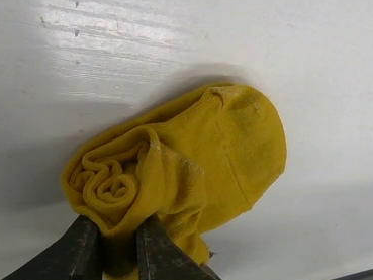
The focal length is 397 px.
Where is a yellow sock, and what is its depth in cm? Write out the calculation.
Pixel: (214, 156)
Edge pixels: (115, 238), (244, 85)
Size in the image = √((244 - 115)² + (238 - 85)²) = 200 px
Real size ≈ 7.3 cm
Depth = focal length · real size / size in the image = 397 · 7.3 / 200 = 14.5 cm
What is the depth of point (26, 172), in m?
0.137
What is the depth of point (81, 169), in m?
0.140
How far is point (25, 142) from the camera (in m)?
0.129
